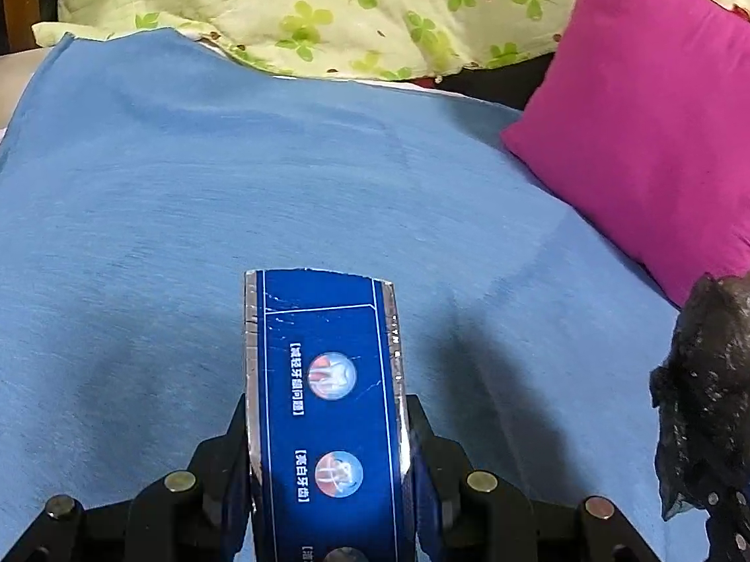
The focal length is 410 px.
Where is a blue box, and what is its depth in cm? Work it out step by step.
Position in the image: (331, 473)
Endpoints: (248, 432), (407, 423)
Apparent size = √((407 − 248)² + (432 − 423)²) = 159 px
Real size ≈ 3.7 cm
Distance from the camera = focal length × real size / apparent size = 410 × 3.7 / 159 = 9.5 cm
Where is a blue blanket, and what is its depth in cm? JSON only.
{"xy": [63, 339], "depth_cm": 24.9}
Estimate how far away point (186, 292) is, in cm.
29.0
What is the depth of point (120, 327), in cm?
26.3
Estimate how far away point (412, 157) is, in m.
0.44
